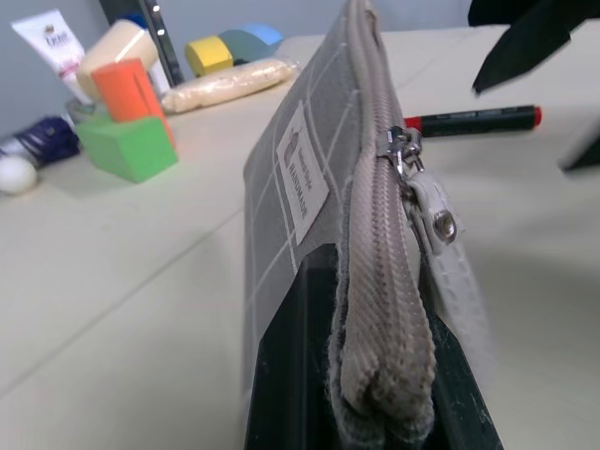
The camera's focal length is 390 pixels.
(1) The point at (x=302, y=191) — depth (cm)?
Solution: 13
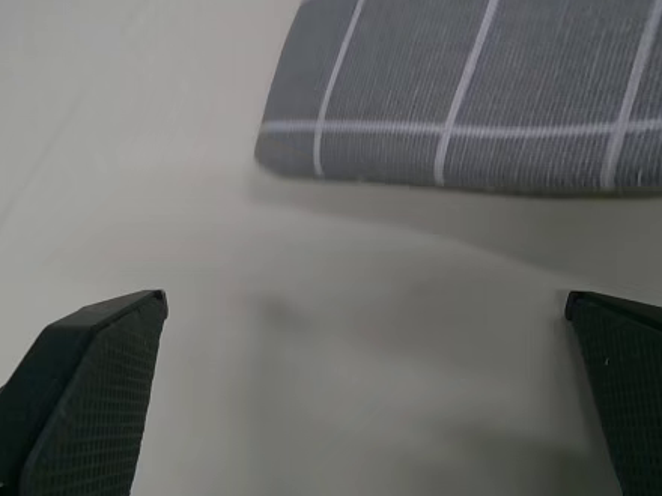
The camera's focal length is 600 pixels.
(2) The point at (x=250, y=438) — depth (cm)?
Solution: 13
